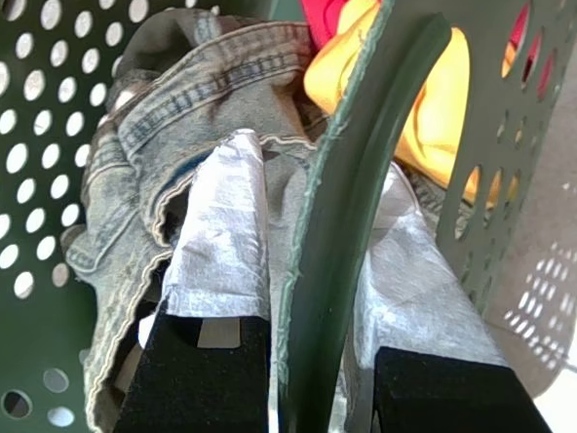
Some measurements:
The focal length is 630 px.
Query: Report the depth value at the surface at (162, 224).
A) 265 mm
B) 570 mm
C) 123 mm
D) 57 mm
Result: A)
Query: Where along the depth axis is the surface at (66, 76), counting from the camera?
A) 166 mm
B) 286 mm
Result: B)
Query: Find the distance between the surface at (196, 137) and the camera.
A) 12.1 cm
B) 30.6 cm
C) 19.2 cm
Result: B)
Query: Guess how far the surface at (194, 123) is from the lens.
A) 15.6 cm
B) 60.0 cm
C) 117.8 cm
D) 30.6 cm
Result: D)
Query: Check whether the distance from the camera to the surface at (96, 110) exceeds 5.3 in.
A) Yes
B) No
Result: A)
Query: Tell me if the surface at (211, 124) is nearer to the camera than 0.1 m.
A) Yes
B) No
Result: B)
